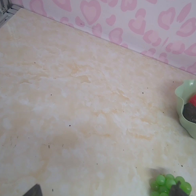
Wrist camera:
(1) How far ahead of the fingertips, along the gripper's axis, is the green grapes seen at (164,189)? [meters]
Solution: Roughly 0.114 m ahead of the tips.
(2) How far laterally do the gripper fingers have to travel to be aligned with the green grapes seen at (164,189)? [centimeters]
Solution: Estimate: 12.1 cm to the right.
